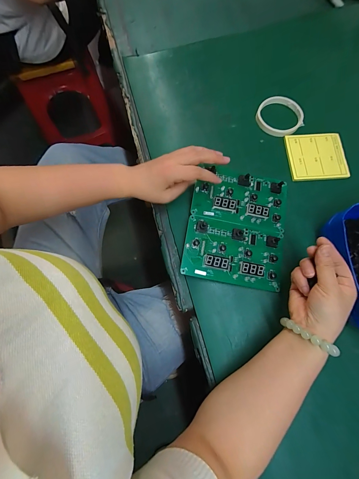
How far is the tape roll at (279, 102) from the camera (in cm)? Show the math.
Edge pixels: (255, 116), (304, 116)
Physical size ≈ 9.8 cm
Size in the image = 304 - 255 = 49 px
Focal length ≈ 240 px
Depth = focal length × physical size / size in the image = 240 × 9.8 / 49 = 48.0 cm
